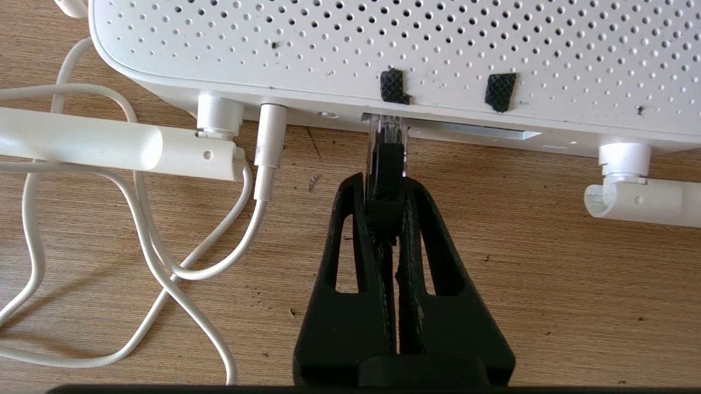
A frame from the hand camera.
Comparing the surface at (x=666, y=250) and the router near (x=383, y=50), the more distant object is the surface at (x=666, y=250).
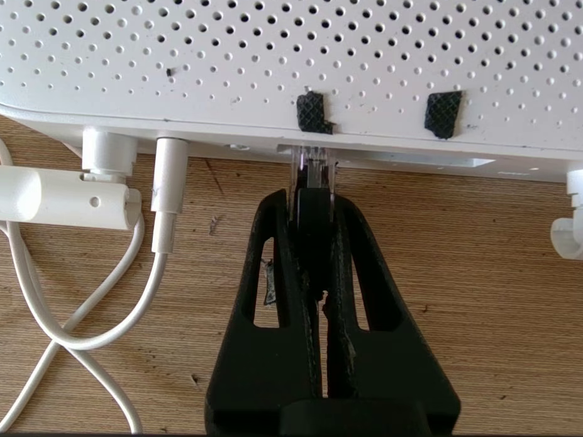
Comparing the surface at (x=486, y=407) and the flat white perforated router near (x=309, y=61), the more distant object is the surface at (x=486, y=407).
